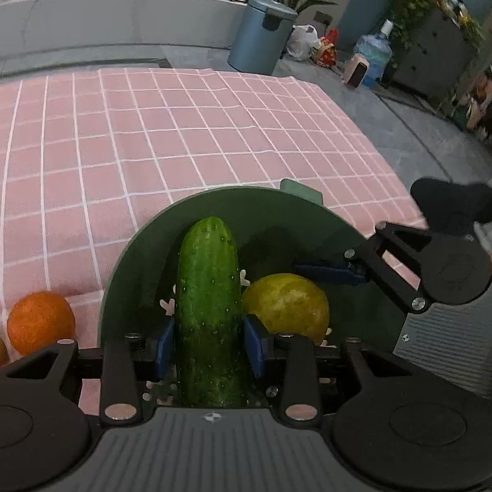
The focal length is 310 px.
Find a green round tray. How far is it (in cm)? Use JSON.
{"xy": [293, 221], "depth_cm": 20.7}
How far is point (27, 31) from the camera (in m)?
0.976
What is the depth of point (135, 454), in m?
0.048
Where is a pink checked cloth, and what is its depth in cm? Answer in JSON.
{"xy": [128, 139], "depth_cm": 30.8}
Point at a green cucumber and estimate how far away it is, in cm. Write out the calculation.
Pixel: (209, 304)
Endpoints: (175, 316), (242, 310)
Span in pixels = sqrt((242 - 175)^2 + (316 - 310)^2) = 67 px
Actual span: about 3.3 cm
Depth = focal length * actual span / span in pixels = 310 * 3.3 / 67 = 15.3 cm
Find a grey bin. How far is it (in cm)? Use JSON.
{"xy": [258, 34], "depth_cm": 117.3}
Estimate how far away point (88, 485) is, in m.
0.039
